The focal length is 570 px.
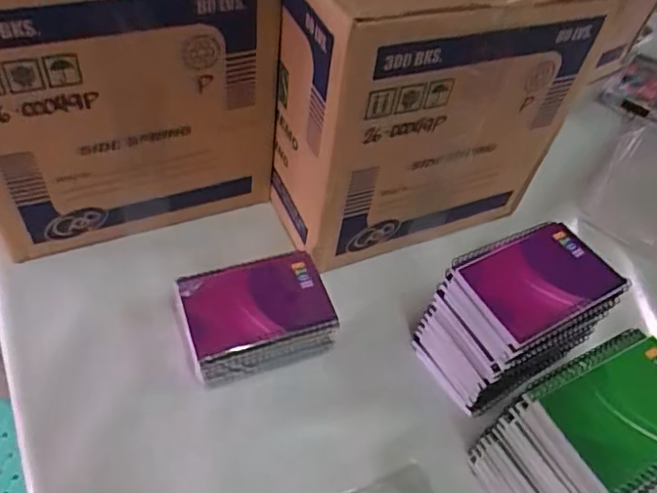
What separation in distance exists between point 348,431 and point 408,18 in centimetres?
34.0

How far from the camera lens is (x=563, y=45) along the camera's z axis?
1.591 feet

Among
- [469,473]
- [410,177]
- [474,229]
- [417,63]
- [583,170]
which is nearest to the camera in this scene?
[417,63]

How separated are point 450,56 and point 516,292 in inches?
7.73

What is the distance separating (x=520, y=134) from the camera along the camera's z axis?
1.837 ft

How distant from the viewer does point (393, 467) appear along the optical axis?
490 millimetres

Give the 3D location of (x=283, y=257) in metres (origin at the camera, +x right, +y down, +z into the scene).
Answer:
(-0.044, 0.011, 0.553)

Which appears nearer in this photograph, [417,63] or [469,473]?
[417,63]

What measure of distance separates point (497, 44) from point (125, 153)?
0.33m

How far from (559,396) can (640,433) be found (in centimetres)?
5.8

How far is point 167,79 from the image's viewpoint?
0.48 meters

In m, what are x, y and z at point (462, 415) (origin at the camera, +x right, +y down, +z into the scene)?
(0.124, 0.155, 0.527)

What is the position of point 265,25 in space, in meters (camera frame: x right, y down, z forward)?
(-0.052, -0.183, 0.475)

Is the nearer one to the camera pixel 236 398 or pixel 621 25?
pixel 236 398

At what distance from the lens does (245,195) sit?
62.9 centimetres

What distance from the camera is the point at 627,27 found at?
2.609ft

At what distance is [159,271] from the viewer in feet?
1.90

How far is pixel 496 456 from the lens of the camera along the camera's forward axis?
0.47 m

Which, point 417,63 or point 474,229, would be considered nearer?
point 417,63

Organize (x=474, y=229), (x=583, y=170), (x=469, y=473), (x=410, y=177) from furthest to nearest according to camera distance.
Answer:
1. (x=583, y=170)
2. (x=474, y=229)
3. (x=410, y=177)
4. (x=469, y=473)

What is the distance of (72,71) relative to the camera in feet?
1.43

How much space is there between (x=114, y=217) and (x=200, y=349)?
0.591 ft

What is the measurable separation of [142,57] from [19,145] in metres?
0.13
